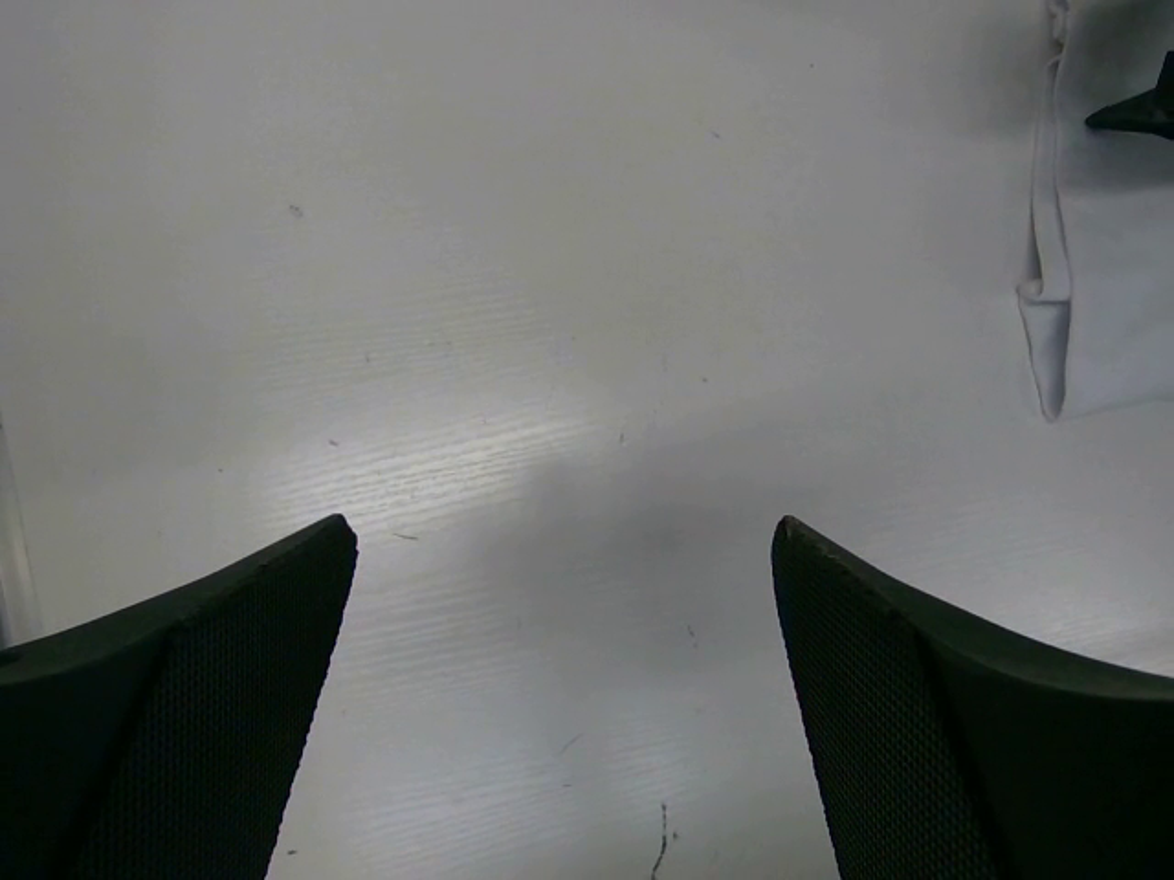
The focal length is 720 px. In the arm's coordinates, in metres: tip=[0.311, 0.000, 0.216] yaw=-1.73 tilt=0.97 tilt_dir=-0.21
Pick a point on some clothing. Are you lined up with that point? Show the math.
Clothing: pixel (1101, 275)
Going straight down, the gripper lands at: (549, 517)
Error right in the picture ≈ 0.291 m
Error up in the picture ≈ 0.128 m
Picture right, in the arm's axes = (cos(yaw), sin(yaw)) = (cos(-1.73), sin(-1.73)) = (-0.159, -0.987)
Picture up, in the arm's axes = (-sin(yaw), cos(yaw)) = (0.987, -0.159)
Move = error right × picture right + error up × picture up = 0.291 × (-0.159, -0.987) + 0.128 × (0.987, -0.159) = (0.080, -0.308) m
New position = tip + move = (0.311, 0.000) + (0.080, -0.308) = (0.391, -0.308) m
Length of the move = √(0.080² + (-0.308)²) = 0.318 m
Lined up (within 0.02 m)? 0.318 ≥ 0.02, so no
